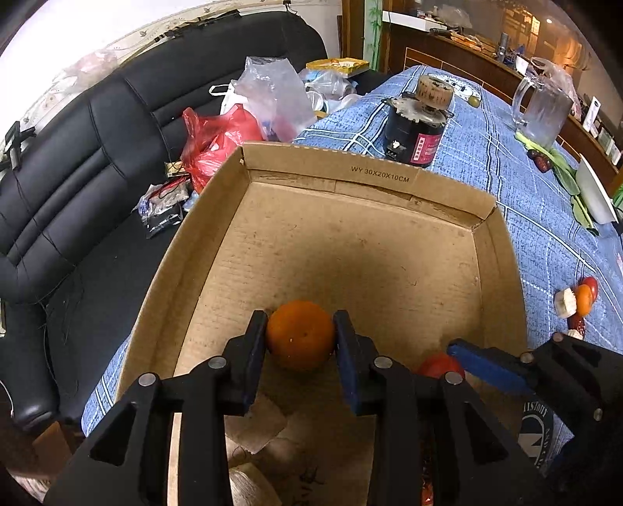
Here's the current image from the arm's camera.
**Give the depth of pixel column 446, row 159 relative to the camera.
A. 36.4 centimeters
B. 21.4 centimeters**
B

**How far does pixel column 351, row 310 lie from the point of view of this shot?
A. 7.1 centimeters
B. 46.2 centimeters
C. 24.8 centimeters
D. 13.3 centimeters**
D

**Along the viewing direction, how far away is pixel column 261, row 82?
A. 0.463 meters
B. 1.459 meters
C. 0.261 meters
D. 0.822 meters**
A

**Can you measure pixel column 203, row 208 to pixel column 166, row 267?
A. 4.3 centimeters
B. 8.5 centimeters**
A

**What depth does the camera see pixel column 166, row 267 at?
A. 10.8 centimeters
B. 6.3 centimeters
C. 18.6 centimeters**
A

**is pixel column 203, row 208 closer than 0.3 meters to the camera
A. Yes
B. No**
A

